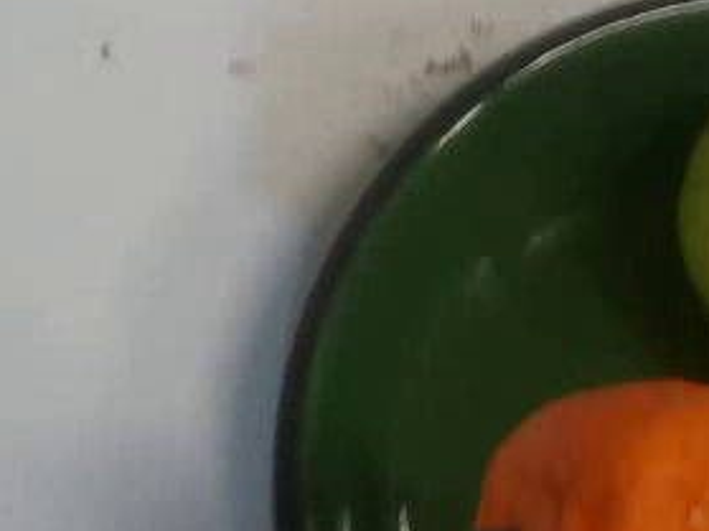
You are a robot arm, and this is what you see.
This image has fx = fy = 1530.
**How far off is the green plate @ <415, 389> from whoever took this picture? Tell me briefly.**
In this image, the depth of the green plate @ <415, 389> is roughly 0.326 m.

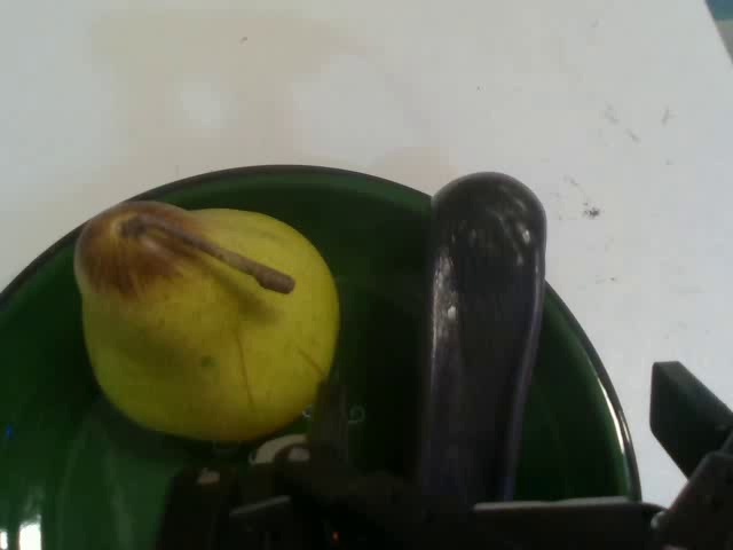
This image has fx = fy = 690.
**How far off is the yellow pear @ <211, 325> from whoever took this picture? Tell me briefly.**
In this image, the depth of the yellow pear @ <211, 325> is roughly 0.181 m.

